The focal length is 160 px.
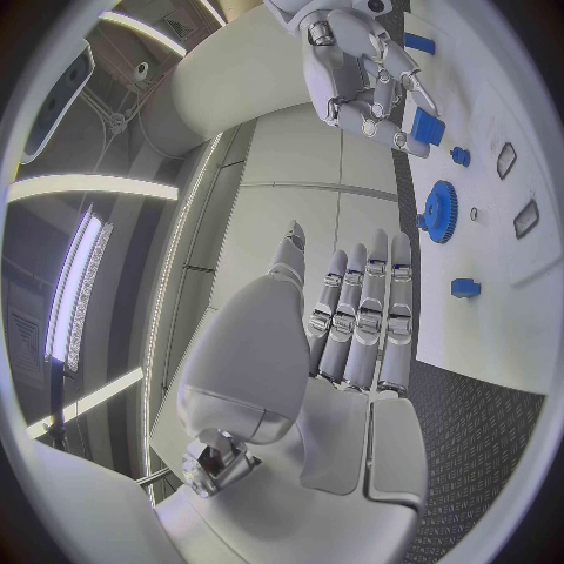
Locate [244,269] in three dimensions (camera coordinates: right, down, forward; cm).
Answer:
(-29.8, -8.9, 116.2)

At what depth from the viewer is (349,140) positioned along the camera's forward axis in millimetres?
1030

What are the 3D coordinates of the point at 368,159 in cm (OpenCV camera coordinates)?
(62.8, -75.7, 96.5)

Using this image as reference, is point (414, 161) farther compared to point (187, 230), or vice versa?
point (187, 230)

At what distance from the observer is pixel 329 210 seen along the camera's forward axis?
3.318ft

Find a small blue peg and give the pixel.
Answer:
(465, 287)

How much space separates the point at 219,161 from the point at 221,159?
0.06 meters

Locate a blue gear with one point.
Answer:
[441, 213]

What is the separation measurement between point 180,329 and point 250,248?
4.974 ft

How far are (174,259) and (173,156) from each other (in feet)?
4.29

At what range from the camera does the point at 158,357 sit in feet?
5.37

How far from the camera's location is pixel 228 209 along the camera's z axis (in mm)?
1821

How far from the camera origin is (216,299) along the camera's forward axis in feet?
4.00

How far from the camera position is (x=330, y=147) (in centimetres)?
107.5

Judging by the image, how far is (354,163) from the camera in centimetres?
99.7

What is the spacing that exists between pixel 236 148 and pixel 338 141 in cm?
162.9

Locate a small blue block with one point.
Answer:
(425, 123)

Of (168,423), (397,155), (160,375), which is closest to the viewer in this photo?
(397,155)

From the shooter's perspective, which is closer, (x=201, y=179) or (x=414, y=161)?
(x=414, y=161)

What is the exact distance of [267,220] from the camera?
1.16m
